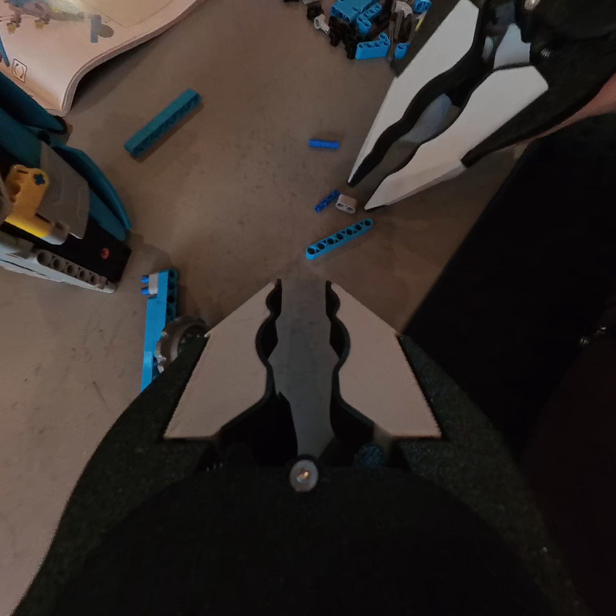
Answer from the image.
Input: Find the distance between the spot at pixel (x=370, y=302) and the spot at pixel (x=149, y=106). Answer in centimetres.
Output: Roughly 22.7 cm in a straight line.
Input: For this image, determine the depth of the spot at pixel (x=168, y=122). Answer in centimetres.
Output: The spot at pixel (x=168, y=122) sits about 19.6 cm away.
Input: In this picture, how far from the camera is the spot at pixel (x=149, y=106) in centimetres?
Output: Estimated at 20.1 cm.
